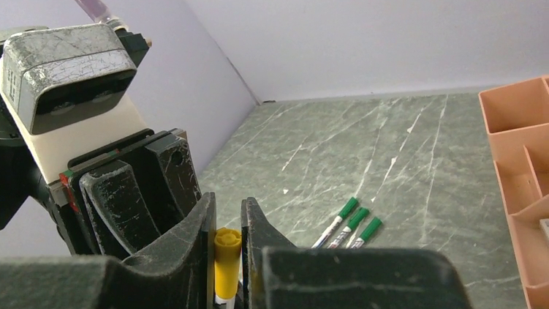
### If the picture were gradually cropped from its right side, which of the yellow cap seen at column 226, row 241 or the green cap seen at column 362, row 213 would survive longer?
the yellow cap

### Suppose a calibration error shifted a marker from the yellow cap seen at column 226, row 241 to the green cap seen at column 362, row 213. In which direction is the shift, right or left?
right

